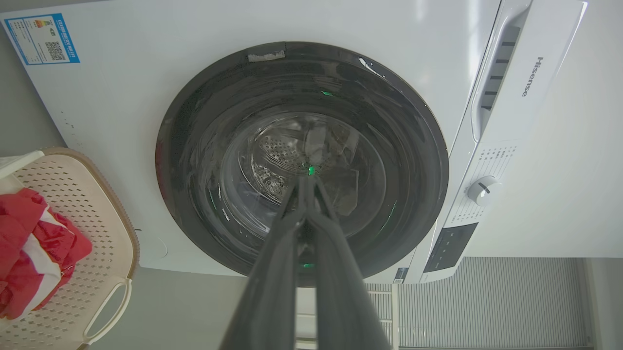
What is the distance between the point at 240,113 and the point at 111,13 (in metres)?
0.235

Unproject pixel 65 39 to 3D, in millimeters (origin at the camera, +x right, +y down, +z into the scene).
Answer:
(-389, -205, 354)

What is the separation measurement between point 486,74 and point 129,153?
25.06 inches

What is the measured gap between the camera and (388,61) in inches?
13.14

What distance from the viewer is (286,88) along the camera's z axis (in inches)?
13.42

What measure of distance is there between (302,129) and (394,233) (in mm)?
269

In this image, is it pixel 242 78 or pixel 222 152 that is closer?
pixel 242 78

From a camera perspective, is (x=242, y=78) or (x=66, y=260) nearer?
(x=242, y=78)

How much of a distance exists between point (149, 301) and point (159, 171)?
53.1 centimetres

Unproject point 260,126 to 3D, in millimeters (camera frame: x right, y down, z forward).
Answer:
(-84, -70, 399)

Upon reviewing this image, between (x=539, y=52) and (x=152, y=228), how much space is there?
807 mm

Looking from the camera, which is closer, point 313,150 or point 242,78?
point 242,78

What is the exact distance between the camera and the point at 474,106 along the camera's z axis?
0.385 m

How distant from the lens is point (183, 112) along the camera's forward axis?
35.8 cm

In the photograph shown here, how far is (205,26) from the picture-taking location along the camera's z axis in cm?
33.0

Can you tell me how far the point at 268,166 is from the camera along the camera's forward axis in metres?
0.491

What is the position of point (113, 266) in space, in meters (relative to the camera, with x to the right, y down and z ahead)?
(-0.405, 0.202, 0.473)

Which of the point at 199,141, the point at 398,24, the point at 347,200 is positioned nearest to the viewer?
the point at 398,24

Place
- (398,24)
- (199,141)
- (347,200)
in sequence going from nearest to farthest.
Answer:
(398,24) < (199,141) < (347,200)

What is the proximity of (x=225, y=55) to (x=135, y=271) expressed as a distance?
46.7 centimetres

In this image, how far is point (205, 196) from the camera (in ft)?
1.462

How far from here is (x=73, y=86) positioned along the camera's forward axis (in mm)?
392
